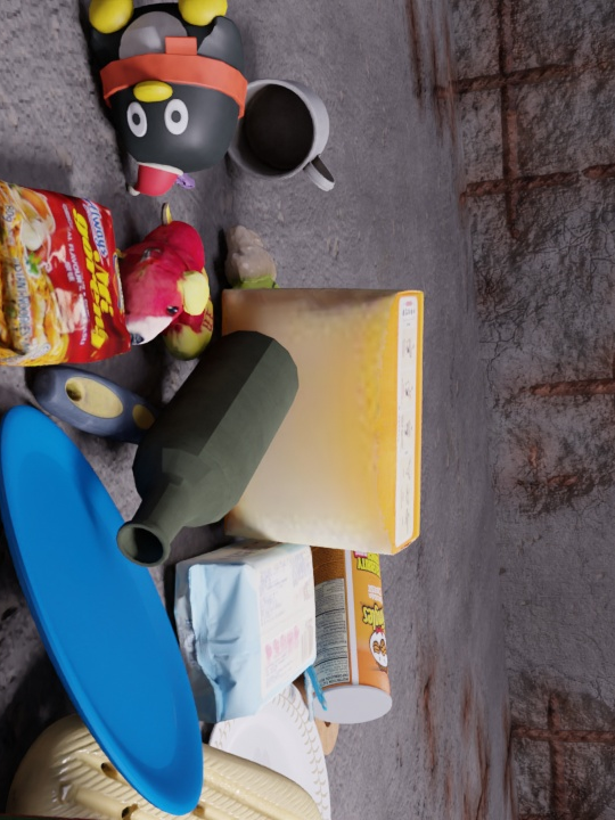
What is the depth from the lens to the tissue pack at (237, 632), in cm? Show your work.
Edges: (244, 543), (244, 717)
Physical size parallel to the image plane ≈ 13.2 cm
Size in pixels = 717 - 543 = 174 px
Focal length ≈ 1050 px
Distance = focal length · physical size / size in pixels = 1050 · 13.2 / 174 = 79.7 cm
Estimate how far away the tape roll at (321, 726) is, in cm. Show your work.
Edges: (297, 679), (331, 755)
Physical size parallel to the image plane ≈ 8.1 cm
Size in pixels = √((331 - 297)² + (755 - 679)²) = 83 px
Distance = focal length · physical size / size in pixels = 1050 · 8.1 / 83 = 102.5 cm
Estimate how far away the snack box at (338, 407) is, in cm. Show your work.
Edges: (323, 288), (323, 547)
Physical size parallel to the image plane ≈ 19.8 cm
Size in pixels = 547 - 288 = 259 px
Distance = focal length · physical size / size in pixels = 1050 · 19.8 / 259 = 80.3 cm
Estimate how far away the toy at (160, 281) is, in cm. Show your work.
Edges: (167, 203), (185, 358)
Physical size parallel to the image plane ≈ 10.5 cm
Size in pixels = √((185 - 167)² + (358 - 203)²) = 156 px
Distance = focal length · physical size / size in pixels = 1050 · 10.5 / 156 = 70.7 cm
